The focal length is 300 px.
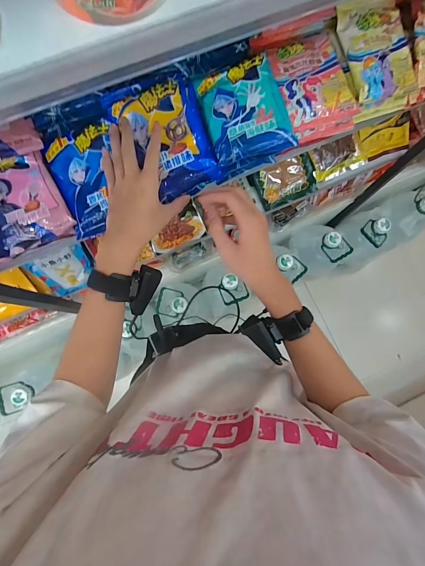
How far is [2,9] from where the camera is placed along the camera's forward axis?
282 mm

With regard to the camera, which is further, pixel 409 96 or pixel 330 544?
pixel 409 96

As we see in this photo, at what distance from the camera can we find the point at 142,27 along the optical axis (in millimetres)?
286

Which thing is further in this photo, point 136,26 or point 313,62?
point 313,62

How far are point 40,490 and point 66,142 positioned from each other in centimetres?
47.6

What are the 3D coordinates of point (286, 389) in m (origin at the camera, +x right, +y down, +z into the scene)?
(0.111, 0.160, 0.433)

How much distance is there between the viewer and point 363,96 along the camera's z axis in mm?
512

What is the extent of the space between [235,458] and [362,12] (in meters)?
0.695

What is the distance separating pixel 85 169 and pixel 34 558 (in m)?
0.476

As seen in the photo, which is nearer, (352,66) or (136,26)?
(136,26)

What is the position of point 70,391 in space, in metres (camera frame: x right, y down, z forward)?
(-0.169, 0.131, 0.352)

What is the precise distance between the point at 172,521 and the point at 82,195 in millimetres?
459

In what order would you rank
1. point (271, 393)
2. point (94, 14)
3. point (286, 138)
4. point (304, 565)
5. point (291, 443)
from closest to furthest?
point (304, 565)
point (291, 443)
point (94, 14)
point (271, 393)
point (286, 138)

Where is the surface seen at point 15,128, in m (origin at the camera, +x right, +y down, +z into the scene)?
(-0.302, -0.235, 0.471)

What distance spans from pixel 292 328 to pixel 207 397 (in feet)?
0.497

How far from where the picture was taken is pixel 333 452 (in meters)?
0.241

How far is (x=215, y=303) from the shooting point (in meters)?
1.235

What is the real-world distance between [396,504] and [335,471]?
0.141 ft

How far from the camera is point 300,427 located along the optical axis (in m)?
0.272

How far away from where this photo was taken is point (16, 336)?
41.59 inches

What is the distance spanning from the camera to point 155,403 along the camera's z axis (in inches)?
12.14

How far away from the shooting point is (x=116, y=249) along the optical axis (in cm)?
38.1

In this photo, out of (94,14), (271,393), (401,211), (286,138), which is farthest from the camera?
(401,211)
